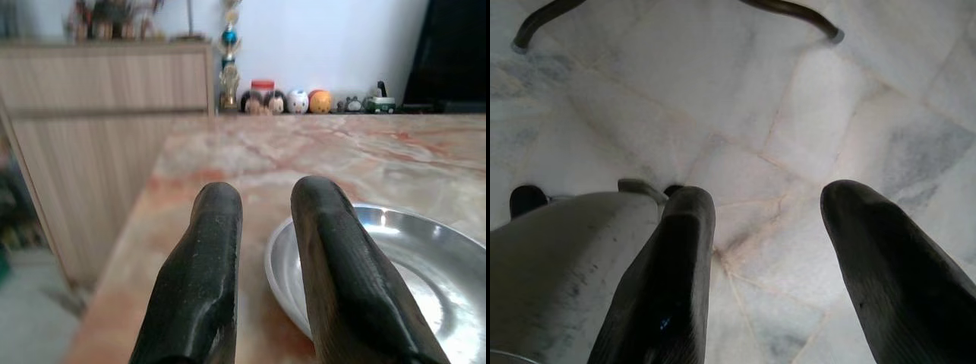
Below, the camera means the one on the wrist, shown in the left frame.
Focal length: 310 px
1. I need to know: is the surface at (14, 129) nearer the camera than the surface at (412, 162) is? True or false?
False
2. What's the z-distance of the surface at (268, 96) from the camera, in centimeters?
About 128.3 cm
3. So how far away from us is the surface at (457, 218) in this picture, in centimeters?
About 35.9 cm
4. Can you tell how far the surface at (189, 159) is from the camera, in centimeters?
About 52.4 cm
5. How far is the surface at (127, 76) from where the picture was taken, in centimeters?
About 83.2 cm
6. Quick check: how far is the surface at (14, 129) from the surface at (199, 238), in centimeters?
About 104.8 cm
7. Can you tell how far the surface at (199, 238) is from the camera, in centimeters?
About 7.0 cm
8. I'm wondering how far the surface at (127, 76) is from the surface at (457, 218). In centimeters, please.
About 80.7 cm
